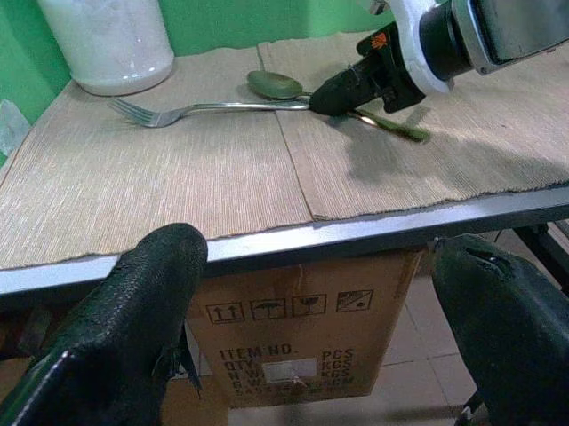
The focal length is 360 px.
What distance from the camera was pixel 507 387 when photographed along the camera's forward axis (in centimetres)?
6.9

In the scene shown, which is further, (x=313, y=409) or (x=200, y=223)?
(x=313, y=409)

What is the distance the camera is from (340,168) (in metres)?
0.283

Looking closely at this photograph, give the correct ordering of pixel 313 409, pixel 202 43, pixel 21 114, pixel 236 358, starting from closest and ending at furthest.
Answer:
pixel 21 114
pixel 202 43
pixel 236 358
pixel 313 409

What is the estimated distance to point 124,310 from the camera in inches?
2.44

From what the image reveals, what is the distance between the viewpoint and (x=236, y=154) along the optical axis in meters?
0.302

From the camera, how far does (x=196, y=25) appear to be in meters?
0.449

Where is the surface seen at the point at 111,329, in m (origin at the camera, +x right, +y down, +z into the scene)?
(-0.029, 0.019, 0.059)

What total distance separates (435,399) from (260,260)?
0.748 metres

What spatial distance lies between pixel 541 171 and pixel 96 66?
41.4cm

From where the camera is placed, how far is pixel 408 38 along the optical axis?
0.232m

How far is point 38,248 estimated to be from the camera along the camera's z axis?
24.0cm

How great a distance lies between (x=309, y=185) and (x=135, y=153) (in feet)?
0.510

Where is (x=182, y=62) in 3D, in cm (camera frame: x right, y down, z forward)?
(-12.8, -18.4, 44.0)

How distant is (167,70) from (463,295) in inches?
16.38

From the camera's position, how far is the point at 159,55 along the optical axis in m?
0.401

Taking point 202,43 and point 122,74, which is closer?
point 122,74

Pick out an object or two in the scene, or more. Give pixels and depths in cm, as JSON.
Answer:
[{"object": "cardboard box", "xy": [293, 328], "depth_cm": 55.6}]
